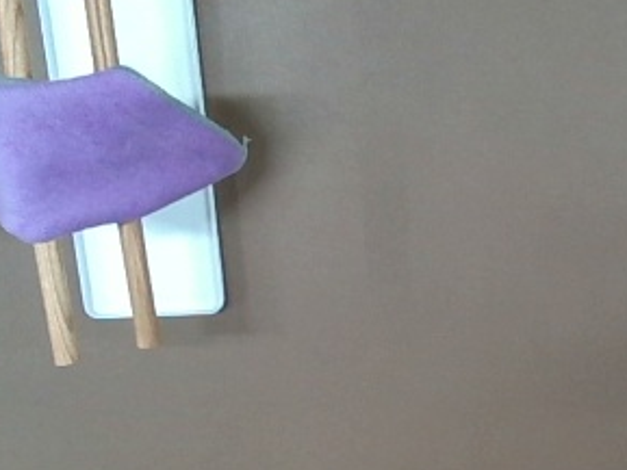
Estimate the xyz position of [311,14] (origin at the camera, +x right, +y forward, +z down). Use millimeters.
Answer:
(1, 608, -151)

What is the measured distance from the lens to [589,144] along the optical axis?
58.5 cm

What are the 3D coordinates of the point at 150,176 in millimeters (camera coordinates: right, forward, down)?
(-96, 533, -34)

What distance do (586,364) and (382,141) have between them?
22.4 centimetres

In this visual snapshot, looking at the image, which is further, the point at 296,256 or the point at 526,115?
the point at 296,256

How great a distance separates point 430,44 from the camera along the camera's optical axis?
59.6 centimetres

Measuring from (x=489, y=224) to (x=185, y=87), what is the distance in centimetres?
23.5

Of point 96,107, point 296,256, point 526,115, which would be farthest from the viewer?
point 296,256

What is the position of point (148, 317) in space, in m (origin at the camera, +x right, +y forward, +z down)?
(-0.103, 0.554, 0.054)

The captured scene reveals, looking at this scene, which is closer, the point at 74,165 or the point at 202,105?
the point at 74,165

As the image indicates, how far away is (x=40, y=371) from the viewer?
682 millimetres

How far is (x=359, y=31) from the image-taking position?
0.60 metres

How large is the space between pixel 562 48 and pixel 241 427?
1.216 ft

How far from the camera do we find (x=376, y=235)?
2.037 feet

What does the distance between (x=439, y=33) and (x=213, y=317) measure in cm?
26.6

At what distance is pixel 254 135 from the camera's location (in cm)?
62.6

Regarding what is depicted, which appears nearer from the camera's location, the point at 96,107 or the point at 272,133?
the point at 96,107

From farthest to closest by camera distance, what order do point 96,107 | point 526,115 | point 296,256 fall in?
1. point 296,256
2. point 526,115
3. point 96,107

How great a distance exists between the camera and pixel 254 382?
0.65m

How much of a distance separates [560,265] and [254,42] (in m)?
0.27

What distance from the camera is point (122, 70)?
1.663 feet

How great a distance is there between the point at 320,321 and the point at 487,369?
13.1cm

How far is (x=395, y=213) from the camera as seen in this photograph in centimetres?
61.6
